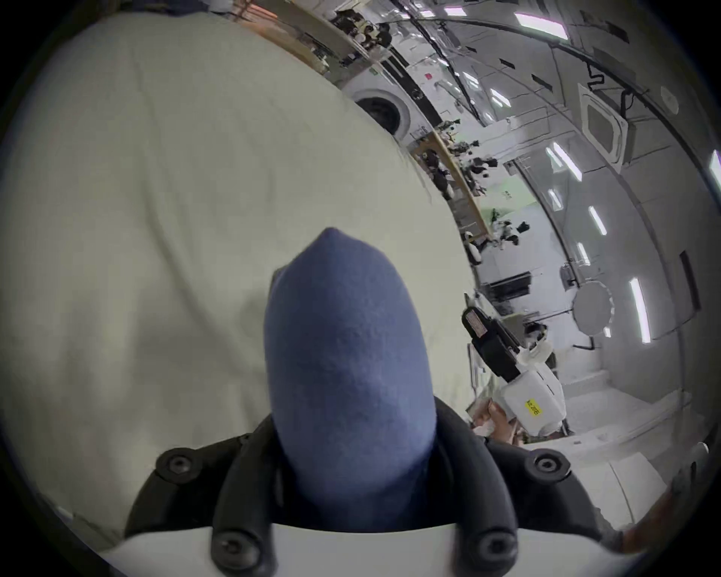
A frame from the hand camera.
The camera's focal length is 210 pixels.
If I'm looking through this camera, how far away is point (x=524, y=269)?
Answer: approx. 398.3 cm
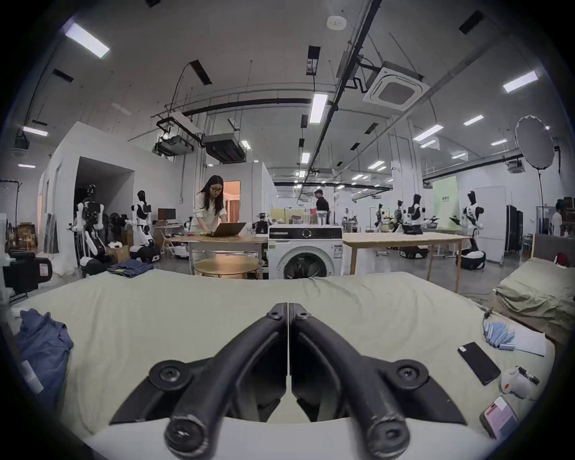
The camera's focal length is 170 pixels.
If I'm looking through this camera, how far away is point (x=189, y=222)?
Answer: approx. 332.4 cm
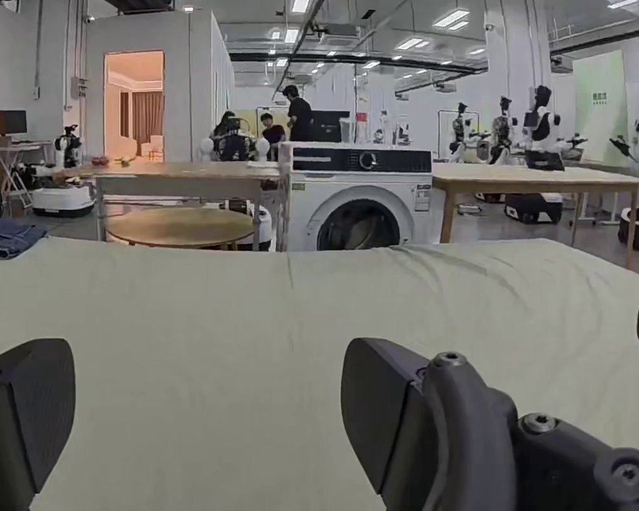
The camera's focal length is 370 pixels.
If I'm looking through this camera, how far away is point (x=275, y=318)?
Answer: approx. 63.9 cm
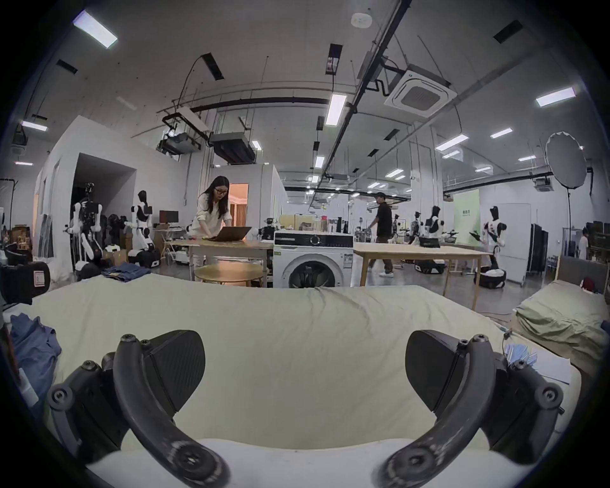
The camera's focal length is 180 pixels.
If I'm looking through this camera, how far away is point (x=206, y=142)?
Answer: approx. 493.2 cm
